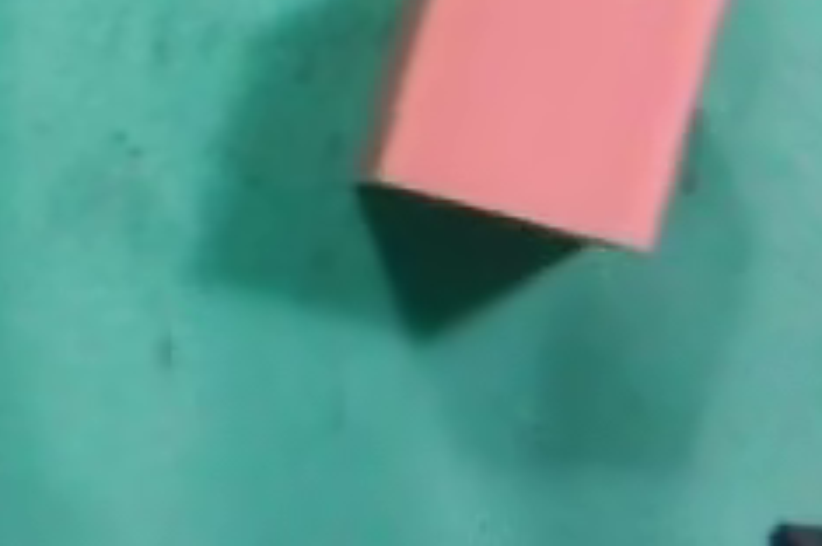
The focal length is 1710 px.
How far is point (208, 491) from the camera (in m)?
0.20
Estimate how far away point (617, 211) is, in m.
0.18
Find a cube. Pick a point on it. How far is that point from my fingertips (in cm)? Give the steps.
Where the fingertips would meet: pixel (204, 521), depth: about 12.1 cm
Cube: pixel (550, 57), depth: about 18.0 cm
Forward = object depth - fingertip depth = 18.0 - 12.1 = 5.9 cm
Right of the fingertips: about 3.6 cm
Down from the fingertips: about -3.6 cm
Total distance = sqrt(forward^2 + right^2 + down^2) = sqrt(5.9^2 + 3.6^2 + (-3.6)^2) = 7.8 cm
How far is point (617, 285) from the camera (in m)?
0.21
